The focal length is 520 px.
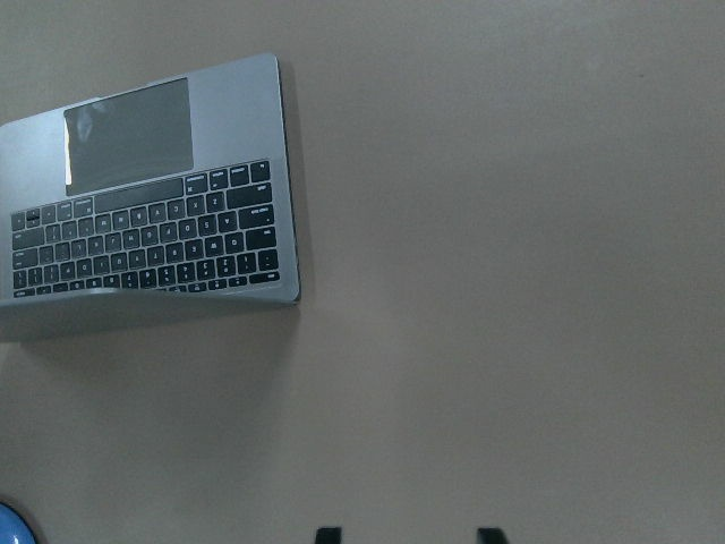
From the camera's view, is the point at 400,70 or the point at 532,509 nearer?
the point at 532,509

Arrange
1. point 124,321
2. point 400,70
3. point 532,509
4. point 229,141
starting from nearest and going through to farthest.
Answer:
point 532,509
point 124,321
point 400,70
point 229,141

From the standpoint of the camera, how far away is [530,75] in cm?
38.7

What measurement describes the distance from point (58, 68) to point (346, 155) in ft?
1.045

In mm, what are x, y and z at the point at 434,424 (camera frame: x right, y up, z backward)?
(52, -113, -385)

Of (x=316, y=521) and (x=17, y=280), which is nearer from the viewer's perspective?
(x=316, y=521)

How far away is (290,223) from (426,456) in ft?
0.676

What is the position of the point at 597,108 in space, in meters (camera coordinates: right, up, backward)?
(0.166, 0.115, -0.373)

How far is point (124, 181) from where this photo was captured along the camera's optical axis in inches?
18.40

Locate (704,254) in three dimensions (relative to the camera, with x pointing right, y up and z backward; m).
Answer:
(0.226, 0.011, -0.347)

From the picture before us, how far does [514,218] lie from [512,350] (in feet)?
0.314

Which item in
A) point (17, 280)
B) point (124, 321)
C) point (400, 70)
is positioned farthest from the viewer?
point (17, 280)

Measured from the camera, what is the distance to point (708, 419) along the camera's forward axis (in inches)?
13.30

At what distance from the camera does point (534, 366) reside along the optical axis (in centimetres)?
37.0

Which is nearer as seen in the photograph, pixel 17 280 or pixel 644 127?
pixel 644 127

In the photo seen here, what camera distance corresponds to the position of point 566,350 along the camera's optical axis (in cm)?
36.5

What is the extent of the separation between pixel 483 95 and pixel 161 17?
0.308m

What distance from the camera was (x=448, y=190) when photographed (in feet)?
1.301

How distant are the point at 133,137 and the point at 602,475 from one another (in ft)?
1.519

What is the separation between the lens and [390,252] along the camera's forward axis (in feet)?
1.328

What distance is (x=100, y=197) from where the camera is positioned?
1.551ft

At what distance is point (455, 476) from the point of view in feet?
1.240

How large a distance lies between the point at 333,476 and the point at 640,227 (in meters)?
0.287
